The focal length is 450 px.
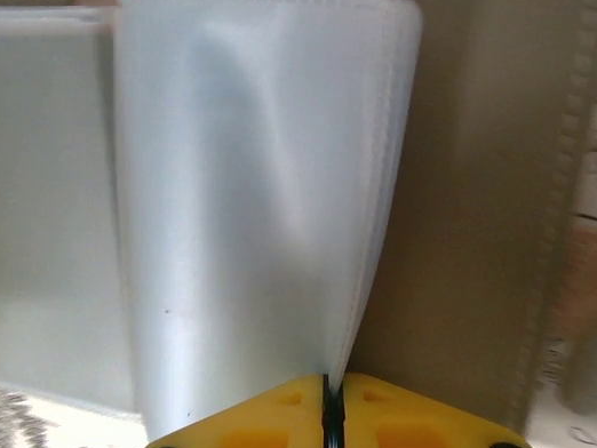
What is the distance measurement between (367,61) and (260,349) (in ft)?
0.200

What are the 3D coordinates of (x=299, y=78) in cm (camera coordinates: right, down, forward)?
(0.0, -2.6, 8.1)

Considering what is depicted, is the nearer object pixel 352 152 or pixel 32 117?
pixel 352 152

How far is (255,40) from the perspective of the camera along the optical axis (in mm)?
81

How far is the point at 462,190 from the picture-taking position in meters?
0.082

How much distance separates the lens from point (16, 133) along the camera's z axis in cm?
10.7

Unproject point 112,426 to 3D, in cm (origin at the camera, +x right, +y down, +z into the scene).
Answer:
(-5.4, 5.9, 13.2)

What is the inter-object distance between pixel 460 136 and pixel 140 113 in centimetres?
6.3

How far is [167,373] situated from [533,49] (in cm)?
10.0

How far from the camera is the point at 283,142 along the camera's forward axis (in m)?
0.084

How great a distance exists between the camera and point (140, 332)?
0.350ft

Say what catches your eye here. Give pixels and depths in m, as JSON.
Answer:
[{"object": "card holder", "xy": [484, 180], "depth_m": 0.080}]

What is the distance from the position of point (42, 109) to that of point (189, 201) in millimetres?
43

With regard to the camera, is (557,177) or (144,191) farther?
(144,191)

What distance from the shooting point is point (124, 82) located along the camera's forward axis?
94 millimetres

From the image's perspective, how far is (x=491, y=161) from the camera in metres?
0.079

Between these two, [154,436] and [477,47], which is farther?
[154,436]

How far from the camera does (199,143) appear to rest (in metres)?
0.088
